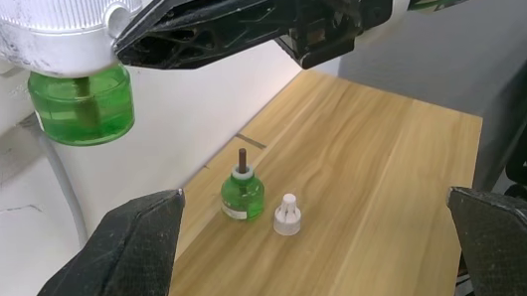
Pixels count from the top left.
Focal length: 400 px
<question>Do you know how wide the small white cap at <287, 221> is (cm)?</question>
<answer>Around 2.6cm, I'd say.</answer>
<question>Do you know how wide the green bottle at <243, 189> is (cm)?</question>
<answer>Around 4.0cm, I'd say.</answer>
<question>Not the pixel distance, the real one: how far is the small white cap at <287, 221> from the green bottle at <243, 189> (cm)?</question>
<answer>The distance is about 5.4cm.</answer>
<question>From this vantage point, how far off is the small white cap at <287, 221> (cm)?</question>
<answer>That's 39.1cm.</answer>
